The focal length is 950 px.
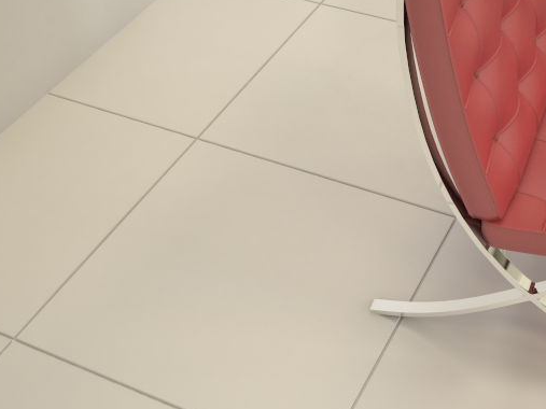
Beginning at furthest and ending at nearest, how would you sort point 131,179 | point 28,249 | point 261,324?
point 131,179
point 28,249
point 261,324

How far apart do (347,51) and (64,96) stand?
2.58 feet

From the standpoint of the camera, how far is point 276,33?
276 cm

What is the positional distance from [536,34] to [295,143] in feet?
2.36

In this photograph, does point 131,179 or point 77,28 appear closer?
point 131,179

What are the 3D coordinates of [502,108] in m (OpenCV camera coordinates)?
(0.41, -0.17, 1.66)

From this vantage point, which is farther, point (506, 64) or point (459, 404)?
point (459, 404)

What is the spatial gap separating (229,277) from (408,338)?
415 mm

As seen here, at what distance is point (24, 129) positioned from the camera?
251cm

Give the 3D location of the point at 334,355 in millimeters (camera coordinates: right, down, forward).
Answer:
(123, 300, 1909)

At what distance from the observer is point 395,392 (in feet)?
6.02

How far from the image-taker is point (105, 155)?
241 cm

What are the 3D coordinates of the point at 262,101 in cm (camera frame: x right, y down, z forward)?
(-3, -27, 253)

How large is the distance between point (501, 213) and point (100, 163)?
1108 millimetres

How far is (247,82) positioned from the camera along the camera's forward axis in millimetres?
2597

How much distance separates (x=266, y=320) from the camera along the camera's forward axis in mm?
1990

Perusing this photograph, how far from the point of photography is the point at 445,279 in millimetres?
2029

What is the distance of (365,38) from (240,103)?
45 centimetres

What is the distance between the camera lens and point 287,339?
6.39 ft

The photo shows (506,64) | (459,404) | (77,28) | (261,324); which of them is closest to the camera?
(506,64)

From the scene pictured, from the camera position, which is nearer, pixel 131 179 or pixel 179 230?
pixel 179 230

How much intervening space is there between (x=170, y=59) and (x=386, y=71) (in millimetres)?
609

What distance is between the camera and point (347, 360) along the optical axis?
1.90 meters
